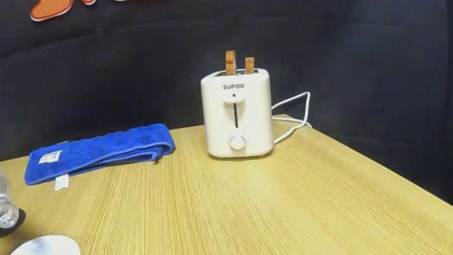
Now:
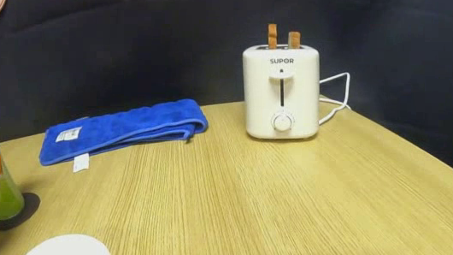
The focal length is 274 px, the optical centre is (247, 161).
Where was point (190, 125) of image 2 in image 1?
[158, 147]
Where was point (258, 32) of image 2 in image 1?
[219, 59]
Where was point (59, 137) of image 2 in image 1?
[41, 159]
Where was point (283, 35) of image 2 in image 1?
[240, 61]
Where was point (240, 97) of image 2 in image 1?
[201, 121]
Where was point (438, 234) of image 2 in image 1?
[374, 236]
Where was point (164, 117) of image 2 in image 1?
[135, 141]
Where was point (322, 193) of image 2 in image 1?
[267, 203]
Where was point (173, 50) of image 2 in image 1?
[143, 77]
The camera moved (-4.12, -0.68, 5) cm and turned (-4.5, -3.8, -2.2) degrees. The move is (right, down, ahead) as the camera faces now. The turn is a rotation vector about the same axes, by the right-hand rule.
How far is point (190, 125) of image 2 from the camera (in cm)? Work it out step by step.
Match in image 1: (158, 147)
Lens distortion: too large to triangulate
Estimated depth ~ 53.6 cm
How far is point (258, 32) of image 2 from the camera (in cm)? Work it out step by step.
Match in image 1: (219, 59)
Lens distortion: too large to triangulate
Estimated depth ~ 58.6 cm
